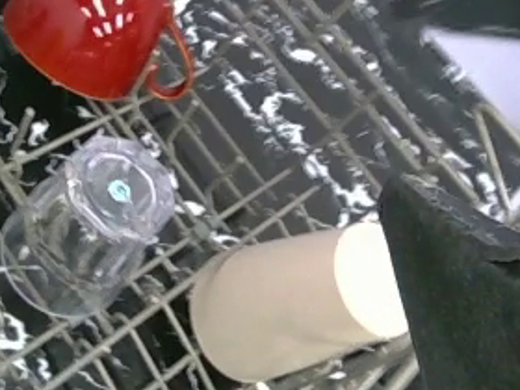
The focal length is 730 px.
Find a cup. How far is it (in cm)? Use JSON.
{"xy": [90, 13], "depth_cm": 47.5}
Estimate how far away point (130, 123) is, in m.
0.585
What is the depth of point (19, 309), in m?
0.475
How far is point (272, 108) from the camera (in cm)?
65.5
